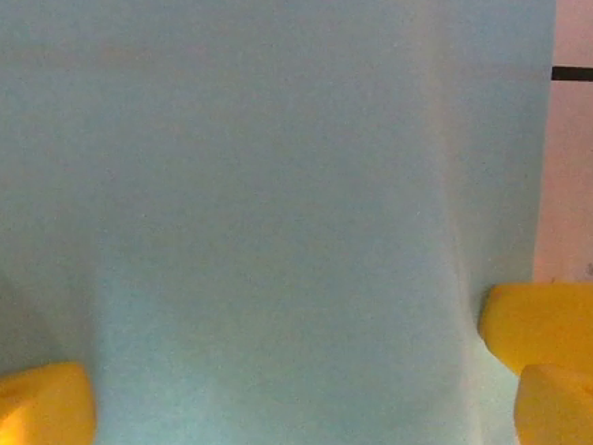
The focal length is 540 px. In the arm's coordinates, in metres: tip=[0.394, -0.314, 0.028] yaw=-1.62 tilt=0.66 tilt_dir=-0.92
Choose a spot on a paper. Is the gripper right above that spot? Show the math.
Paper: at (213, 178)
Where the gripper would land: (251, 356)
Gap right in the picture: about -0.008 m
Gap up in the picture: about 0.037 m
Picture right, in the arm's axes = (cos(yaw), sin(yaw)) = (cos(-1.62), sin(-1.62)) = (-0.049, -0.999)
Picture up, in the arm's axes = (-sin(yaw), cos(yaw)) = (0.999, -0.049)
Move = gap right * picture right + gap up * picture up = -0.008 * (-0.049, -0.999) + 0.037 * (0.999, -0.049) = (0.037, 0.006) m
New position = tip + move = (0.394, -0.314) + (0.037, 0.006) = (0.431, -0.308) m
Length of the move = sqrt(0.037^2 + 0.006^2) = 0.037 m
Lined up (within 0.02 m)? 0.037 >= 0.02, so no
